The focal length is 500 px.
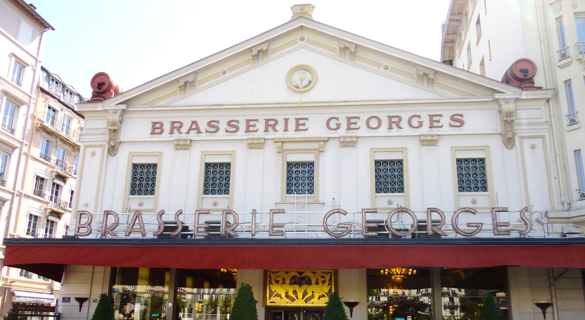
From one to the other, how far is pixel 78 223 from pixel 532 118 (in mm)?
17329

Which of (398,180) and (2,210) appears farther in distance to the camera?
(2,210)

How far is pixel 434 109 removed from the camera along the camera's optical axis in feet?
64.5

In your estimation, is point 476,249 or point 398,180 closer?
point 476,249

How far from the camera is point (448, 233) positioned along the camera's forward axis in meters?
17.2

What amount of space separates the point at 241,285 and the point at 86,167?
27.4 ft

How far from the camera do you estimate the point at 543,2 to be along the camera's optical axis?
792 inches

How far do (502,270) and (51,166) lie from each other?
31665mm

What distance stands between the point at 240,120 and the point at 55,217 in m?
23.7

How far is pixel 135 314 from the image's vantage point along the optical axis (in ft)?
60.8

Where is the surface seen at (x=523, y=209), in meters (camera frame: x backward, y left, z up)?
(-16.25, -7.54, -1.63)

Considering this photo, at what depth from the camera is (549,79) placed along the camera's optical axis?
63.0 feet

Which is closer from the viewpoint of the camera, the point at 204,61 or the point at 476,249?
the point at 476,249

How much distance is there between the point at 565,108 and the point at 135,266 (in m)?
16.3

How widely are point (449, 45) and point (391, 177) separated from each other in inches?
764

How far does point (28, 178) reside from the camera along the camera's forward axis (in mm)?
33344

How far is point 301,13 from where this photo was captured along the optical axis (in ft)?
71.0

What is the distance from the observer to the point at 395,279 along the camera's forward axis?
58.3ft

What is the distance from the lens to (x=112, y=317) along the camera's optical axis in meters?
17.5

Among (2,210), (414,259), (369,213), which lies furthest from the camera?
(2,210)

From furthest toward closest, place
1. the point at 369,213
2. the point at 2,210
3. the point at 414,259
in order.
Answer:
the point at 2,210 → the point at 369,213 → the point at 414,259

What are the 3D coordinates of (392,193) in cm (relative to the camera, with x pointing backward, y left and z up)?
(-1878, -377, -126)

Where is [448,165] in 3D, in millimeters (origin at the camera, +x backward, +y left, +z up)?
(-18875, -5896, -195)
